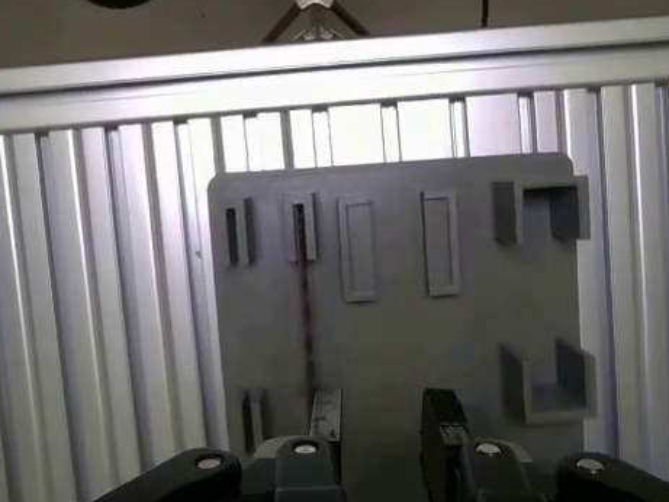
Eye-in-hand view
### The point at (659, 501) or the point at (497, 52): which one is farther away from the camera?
The point at (497, 52).

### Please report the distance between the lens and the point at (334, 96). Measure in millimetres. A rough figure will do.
323 mm.

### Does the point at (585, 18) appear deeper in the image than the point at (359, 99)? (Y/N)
Y.

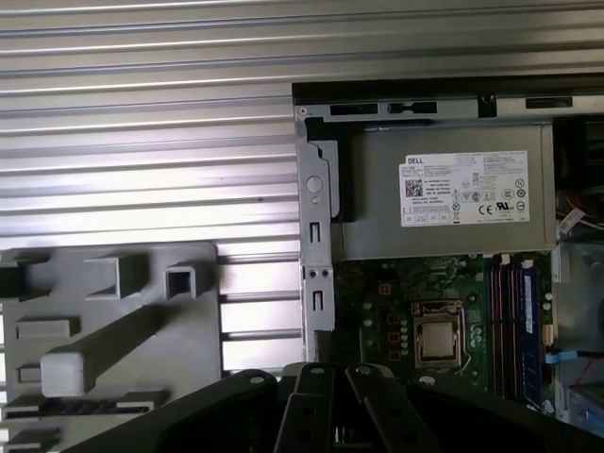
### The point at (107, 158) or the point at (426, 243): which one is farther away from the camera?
The point at (107, 158).

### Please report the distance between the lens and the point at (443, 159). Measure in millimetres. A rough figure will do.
222 mm.

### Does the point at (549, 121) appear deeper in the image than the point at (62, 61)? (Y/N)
N.

